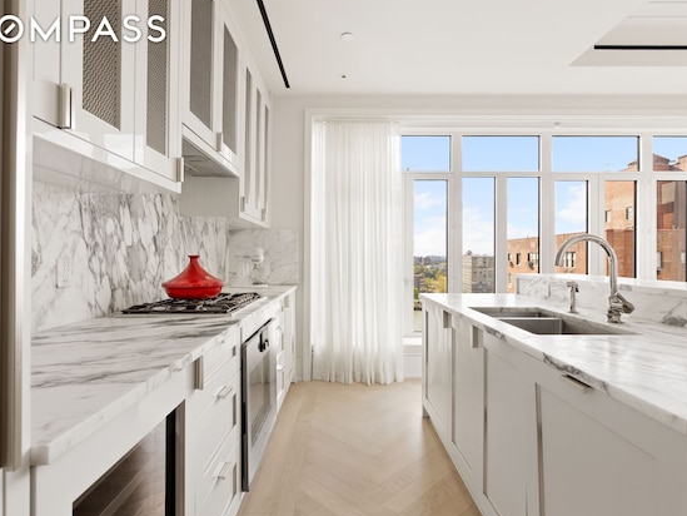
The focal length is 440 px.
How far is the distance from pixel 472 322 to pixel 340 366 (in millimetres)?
2362

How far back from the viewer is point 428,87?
12.7ft

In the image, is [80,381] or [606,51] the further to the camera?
[606,51]

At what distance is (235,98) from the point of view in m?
2.56

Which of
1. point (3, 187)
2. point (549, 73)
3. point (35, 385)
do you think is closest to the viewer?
point (3, 187)

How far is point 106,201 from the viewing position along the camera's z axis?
182 centimetres

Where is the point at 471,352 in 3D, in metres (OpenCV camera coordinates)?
(0.56, 0.42, 1.92)

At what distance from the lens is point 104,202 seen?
1.80 meters

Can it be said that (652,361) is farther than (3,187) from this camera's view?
Yes

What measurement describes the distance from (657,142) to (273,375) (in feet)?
15.0

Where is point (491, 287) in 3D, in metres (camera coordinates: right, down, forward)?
(1.54, 0.31, 4.54)

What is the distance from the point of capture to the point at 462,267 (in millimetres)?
4498

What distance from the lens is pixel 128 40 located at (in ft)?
4.12

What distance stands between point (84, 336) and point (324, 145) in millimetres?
3111

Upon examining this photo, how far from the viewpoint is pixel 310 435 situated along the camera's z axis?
2742mm

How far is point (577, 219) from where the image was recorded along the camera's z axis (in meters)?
4.53

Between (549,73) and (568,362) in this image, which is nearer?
(568,362)

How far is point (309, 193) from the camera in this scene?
13.2ft

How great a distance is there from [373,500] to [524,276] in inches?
72.8

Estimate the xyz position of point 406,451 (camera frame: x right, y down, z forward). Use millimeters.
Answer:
(360, 1114, 2508)

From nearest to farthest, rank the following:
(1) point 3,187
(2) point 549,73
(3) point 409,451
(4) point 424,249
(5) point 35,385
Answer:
(1) point 3,187, (5) point 35,385, (3) point 409,451, (2) point 549,73, (4) point 424,249

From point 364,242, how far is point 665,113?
3.09 meters

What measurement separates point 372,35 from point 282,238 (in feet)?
6.09
